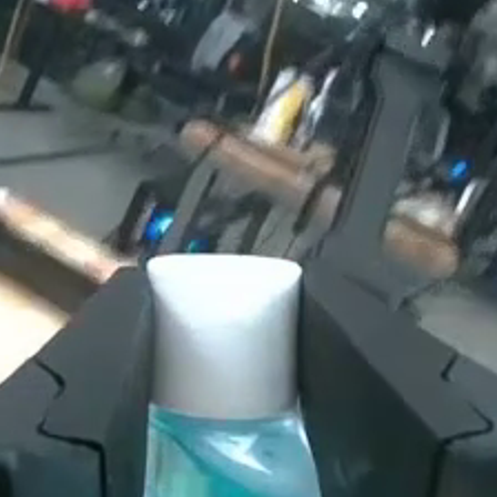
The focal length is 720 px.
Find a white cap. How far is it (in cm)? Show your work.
Location: (227, 293)
Endpoints: (224, 256), (224, 418)
Span in the image = 418 - 256 = 162 px
Physical span ≈ 2.1 cm
Depth = focal length × physical span / span in the image = 720 × 2.1 / 162 = 9.3 cm
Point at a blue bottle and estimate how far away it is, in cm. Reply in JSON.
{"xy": [231, 480], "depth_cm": 9.0}
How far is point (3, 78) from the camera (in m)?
5.020
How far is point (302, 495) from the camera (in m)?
0.092
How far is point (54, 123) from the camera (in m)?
4.775
